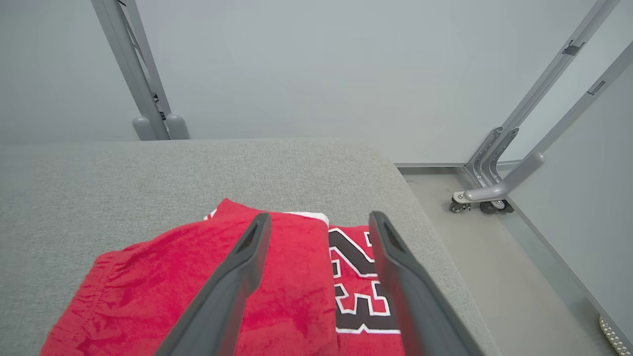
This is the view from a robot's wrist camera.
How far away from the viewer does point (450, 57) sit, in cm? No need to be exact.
About 56 cm
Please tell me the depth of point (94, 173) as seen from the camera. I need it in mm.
About 274 mm
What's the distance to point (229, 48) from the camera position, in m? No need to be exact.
About 0.48 m
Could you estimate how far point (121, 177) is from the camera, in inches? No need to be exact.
About 11 in
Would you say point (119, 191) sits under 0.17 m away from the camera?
No
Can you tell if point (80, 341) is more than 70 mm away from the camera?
Yes
